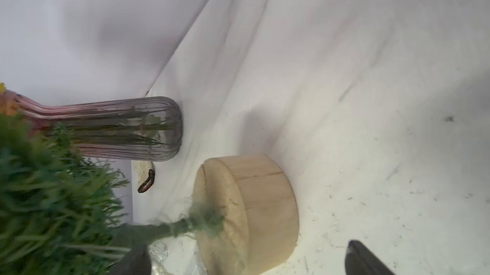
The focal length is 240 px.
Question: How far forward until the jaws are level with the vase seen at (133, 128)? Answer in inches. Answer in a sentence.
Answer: In the gripper's forward direction, the gap from the tips to the vase seen at (133, 128) measures 9.5 in.

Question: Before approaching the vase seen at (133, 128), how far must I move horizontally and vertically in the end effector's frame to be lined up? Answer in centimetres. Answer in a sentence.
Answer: It's 16.7 cm to the left and 7.6 cm down in the gripper's frame.

